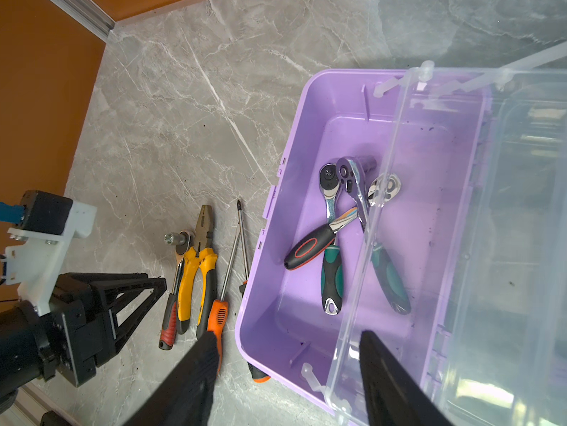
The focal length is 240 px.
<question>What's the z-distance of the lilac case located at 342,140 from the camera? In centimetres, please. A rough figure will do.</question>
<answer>roughly 29 centimetres</answer>
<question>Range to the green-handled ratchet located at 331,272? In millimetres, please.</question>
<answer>roughly 250 millimetres</answer>
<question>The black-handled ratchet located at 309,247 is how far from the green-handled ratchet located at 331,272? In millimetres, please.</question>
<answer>roughly 34 millimetres</answer>
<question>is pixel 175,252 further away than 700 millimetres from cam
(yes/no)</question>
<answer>no</answer>
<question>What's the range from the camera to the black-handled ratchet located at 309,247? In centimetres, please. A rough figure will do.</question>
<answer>roughly 26 centimetres</answer>
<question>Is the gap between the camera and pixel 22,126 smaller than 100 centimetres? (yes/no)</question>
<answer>yes</answer>
